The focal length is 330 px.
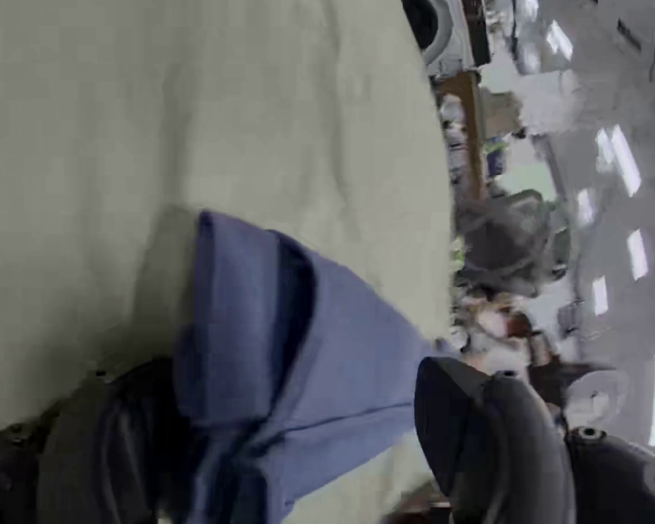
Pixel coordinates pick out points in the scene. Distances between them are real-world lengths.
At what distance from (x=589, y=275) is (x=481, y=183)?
6266mm

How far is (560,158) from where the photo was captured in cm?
618.7

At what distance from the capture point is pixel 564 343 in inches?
223.15

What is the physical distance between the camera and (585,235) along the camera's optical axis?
5.859 metres

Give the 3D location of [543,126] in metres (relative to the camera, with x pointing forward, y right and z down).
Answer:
(5.628, 4.624, -2.652)

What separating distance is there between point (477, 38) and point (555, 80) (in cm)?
628.7

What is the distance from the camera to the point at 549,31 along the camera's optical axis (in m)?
5.198

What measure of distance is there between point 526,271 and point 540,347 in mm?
1263

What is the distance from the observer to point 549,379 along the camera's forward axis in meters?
0.330

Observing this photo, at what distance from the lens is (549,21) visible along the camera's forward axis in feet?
16.594

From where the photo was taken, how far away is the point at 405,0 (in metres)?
0.966

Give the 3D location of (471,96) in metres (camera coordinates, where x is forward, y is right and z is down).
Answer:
(1.295, 0.677, -0.733)

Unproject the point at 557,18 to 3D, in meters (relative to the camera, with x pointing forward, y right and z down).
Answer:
(4.863, 5.422, -5.163)

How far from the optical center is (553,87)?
5012mm

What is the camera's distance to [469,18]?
96.1cm
